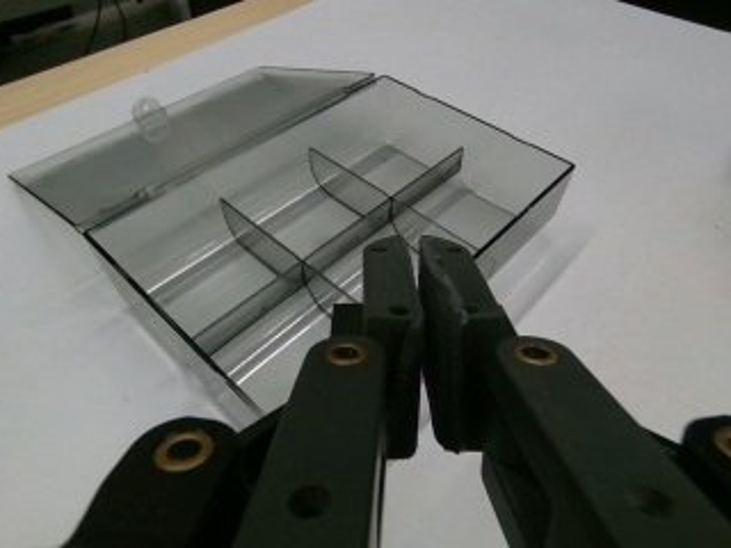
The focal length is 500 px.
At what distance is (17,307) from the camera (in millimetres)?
231

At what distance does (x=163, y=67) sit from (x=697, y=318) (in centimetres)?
38.9

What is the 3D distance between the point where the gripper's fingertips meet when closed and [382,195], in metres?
0.14

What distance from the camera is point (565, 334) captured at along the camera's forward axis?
0.22 meters

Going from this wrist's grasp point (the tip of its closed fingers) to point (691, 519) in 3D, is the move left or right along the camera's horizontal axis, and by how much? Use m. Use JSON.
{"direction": "right", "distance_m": 0.018}

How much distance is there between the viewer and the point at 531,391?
0.07 metres

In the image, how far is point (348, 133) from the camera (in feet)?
0.94

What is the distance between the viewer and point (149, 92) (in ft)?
1.17

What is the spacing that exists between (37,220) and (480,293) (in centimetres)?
26.9

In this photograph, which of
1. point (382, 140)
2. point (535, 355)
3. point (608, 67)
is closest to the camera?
point (535, 355)

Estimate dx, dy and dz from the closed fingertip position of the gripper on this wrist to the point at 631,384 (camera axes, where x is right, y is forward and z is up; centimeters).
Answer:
(10.0, 9.4, -4.5)

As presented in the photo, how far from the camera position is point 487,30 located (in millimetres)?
423

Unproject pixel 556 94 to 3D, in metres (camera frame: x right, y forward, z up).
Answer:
(0.139, 0.357, 0.131)

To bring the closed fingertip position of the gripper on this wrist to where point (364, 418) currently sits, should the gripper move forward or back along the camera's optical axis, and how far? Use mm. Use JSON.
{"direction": "back", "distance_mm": 50}

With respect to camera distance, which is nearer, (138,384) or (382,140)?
(138,384)

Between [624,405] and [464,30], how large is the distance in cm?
34.6

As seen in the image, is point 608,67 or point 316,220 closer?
point 316,220

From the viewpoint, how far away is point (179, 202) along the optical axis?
228 mm

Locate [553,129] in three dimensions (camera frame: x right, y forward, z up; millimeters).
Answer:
(127, 329, 97)

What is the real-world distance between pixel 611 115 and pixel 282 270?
26.1 centimetres

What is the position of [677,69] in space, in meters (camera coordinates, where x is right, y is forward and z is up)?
(0.249, 0.386, 0.163)

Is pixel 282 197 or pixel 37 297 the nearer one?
pixel 37 297

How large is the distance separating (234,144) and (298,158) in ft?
0.13

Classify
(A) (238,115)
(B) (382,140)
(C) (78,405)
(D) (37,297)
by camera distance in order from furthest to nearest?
(A) (238,115), (B) (382,140), (D) (37,297), (C) (78,405)

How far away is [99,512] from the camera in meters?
0.05

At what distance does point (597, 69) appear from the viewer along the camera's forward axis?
1.257 ft

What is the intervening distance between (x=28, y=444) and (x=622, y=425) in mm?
210
